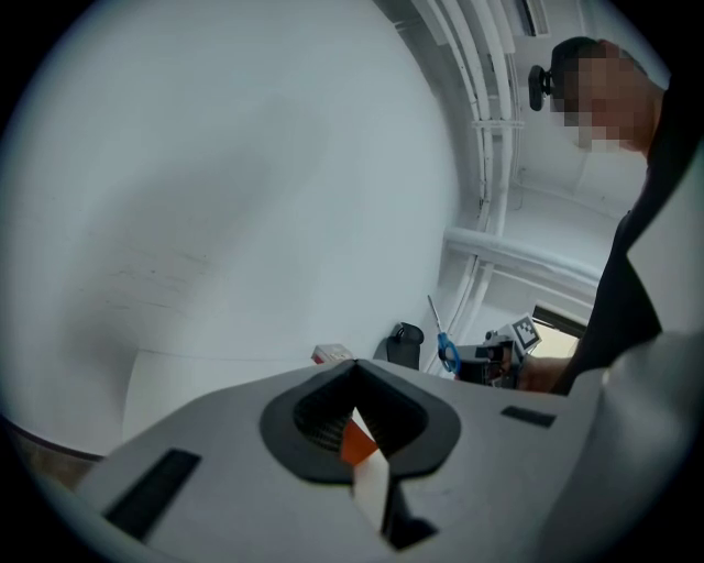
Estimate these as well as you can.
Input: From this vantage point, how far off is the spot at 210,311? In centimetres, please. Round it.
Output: 37cm
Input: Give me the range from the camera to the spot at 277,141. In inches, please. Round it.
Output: 14in
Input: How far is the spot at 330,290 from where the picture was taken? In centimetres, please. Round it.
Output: 68cm
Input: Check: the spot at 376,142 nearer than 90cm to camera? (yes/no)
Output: Yes
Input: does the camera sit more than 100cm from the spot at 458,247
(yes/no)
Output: Yes
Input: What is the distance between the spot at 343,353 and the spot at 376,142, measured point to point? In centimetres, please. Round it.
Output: 97cm
